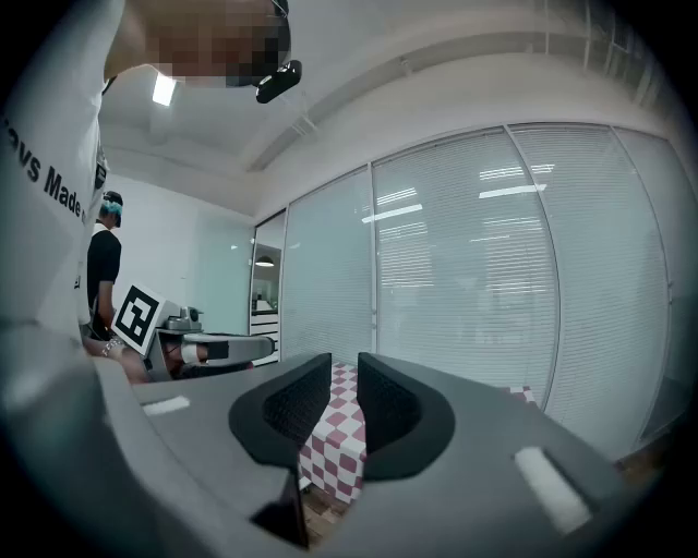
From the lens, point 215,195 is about 2.1 m away.
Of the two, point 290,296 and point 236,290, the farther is point 236,290.
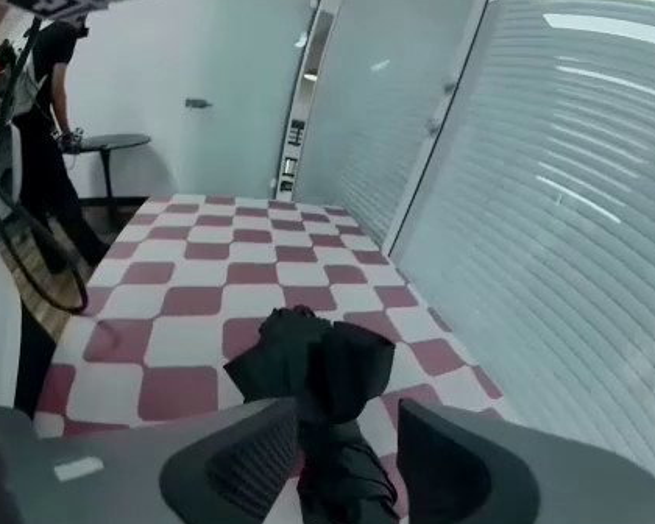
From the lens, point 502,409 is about 0.3 m away.
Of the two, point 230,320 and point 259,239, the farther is point 259,239.
